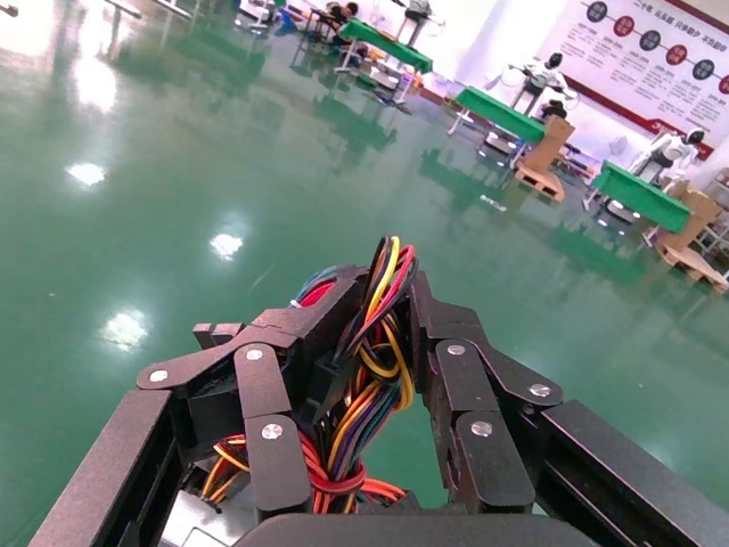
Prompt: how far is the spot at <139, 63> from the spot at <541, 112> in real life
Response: 5.33 meters.

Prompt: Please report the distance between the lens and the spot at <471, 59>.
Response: 7.99 meters.

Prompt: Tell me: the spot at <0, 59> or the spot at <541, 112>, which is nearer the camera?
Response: The spot at <0, 59>.

